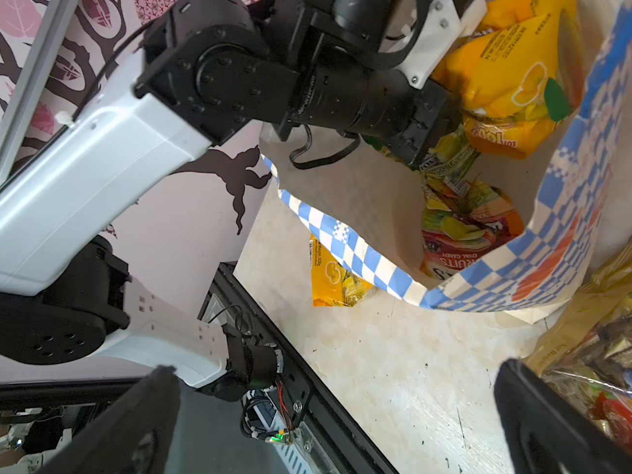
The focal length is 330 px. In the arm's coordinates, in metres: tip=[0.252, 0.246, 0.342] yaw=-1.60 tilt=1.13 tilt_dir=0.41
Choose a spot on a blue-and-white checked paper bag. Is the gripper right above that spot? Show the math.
Blue-and-white checked paper bag: pixel (565, 238)
Where the gripper would land: (570, 386)
Gap right in the picture: about 0.052 m
Gap up in the picture: about 0.065 m
Picture right, in the arm's axes = (cos(yaw), sin(yaw)) = (cos(-1.60), sin(-1.60)) = (-0.029, -1.000)
Picture up, in the arm's axes = (-sin(yaw), cos(yaw)) = (1.000, -0.029)
Move = gap right * picture right + gap up * picture up = 0.052 * (-0.029, -1.000) + 0.065 * (1.000, -0.029) = (0.063, -0.054) m
Goal = tip + move = (0.252, 0.246) + (0.063, -0.054) = (0.315, 0.192) m
Length of the move = sqrt(0.063^2 + (-0.054)^2) = 0.083 m
Lined up (within 0.02 m)? 0.083 >= 0.02, so no
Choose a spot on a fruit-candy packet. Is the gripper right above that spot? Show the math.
Fruit-candy packet: pixel (464, 228)
Where the gripper would land: (570, 386)
Gap right in the picture: about -0.052 m
Gap up in the picture: about 0.148 m
Picture right, in the arm's axes = (cos(yaw), sin(yaw)) = (cos(-1.60), sin(-1.60)) = (-0.029, -1.000)
Picture up, in the arm's axes = (-sin(yaw), cos(yaw)) = (1.000, -0.029)
Move = gap right * picture right + gap up * picture up = -0.052 * (-0.029, -1.000) + 0.148 * (1.000, -0.029) = (0.150, 0.048) m
Goal = tip + move = (0.252, 0.246) + (0.150, 0.048) = (0.402, 0.294) m
Length of the move = sqrt(0.150^2 + 0.048^2) = 0.157 m
Lined up (within 0.02 m)? 0.157 >= 0.02, so no
